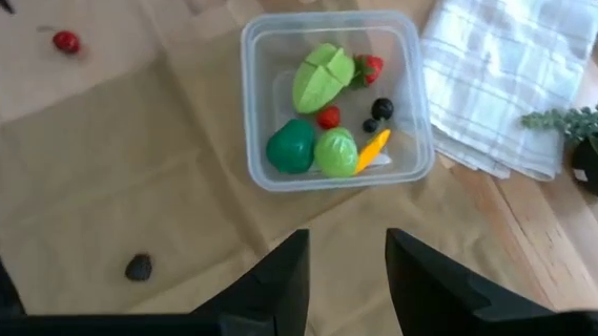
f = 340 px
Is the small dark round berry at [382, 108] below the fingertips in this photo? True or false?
false
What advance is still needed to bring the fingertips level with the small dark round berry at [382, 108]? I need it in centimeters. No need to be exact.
approximately 27 centimeters
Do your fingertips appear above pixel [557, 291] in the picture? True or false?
true
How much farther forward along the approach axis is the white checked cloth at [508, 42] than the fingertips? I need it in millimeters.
approximately 338 millimeters
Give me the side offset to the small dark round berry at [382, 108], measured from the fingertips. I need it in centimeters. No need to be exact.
6 centimeters to the right
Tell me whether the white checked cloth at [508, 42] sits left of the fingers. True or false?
false
